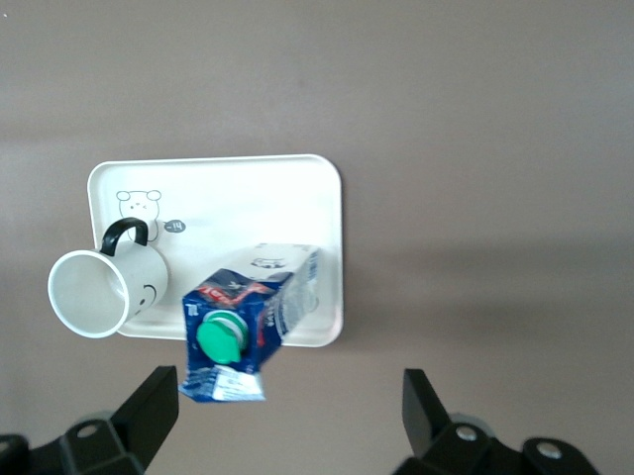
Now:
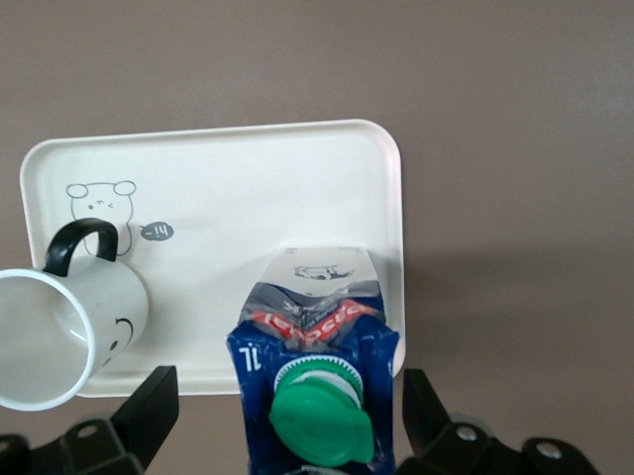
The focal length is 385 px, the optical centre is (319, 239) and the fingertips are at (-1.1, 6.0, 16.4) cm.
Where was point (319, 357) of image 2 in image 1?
[223, 311]
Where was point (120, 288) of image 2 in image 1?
[147, 264]
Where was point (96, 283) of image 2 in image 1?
[132, 261]
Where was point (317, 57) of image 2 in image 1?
[285, 108]
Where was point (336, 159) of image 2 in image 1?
[296, 182]
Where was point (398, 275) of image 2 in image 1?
[337, 267]
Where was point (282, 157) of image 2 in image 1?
[259, 179]
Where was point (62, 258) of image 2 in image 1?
[111, 244]
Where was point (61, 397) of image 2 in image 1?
[108, 331]
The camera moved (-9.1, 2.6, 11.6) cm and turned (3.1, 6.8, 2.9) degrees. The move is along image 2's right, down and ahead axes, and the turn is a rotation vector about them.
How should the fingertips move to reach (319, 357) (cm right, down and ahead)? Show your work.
Match in image 1: (223, 311)
Lens distortion: small
Without the rotation = (223, 311) rotated by (-3.1, -6.8, -2.9) degrees = (176, 342)
Shift in x = 176 − 319 = -143 px
Pixels from centre = 176 − 319 = -143 px
Depth = (focal length × move right − pixels from centre × move ahead) / shift = (385 × (-9.1) − (-143) × 11.6) / (-143) = (-3503.5 − (-1658.8)) / (-143) = -1844.7 / (-143) = 12.9 cm
Right of the camera = (x − centre x) × depth / focal length = (319 − 319) × 12.9 / 385 = 0.0 cm
Down from the camera = (y − centre y) × depth / focal length = (357 − 239) × 12.9 / 385 = 4.0 cm
Offset = (right, down, depth) − fingertips = (0.0, 4.0, 12.9) − (-1.1, 6.0, 16.4) = (1.1, -2.0, -3.5) cm
Is that point where the fingertips would close? no
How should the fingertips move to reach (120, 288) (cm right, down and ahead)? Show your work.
Match in image 1: (147, 264)
Lens distortion: small
Without the rotation = (147, 264) rotated by (-3.1, -6.8, -2.9) degrees = (90, 298)
Shift in x = 90 − 120 = -30 px
Pixels from centre = 90 − 319 = -229 px
Depth = (focal length × move right − pixels from centre × move ahead) / shift = (385 × (-9.1) − (-229) × 11.6) / (-30) = (-3503.5 − (-2656.4)) / (-30) = -847.1 / (-30) = 28.2 cm
Right of the camera = (x − centre x) × depth / focal length = (120 − 319) × 28.2 / 385 = -14.6 cm
Down from the camera = (y − centre y) × depth / focal length = (288 − 239) × 28.2 / 385 = 3.6 cm
Offset = (right, down, depth) − fingertips = (-14.6, 3.6, 28.2) − (-1.1, 6.0, 16.4) = (-13.5, -2.4, 11.8) cm
Is that point where the fingertips would close? no
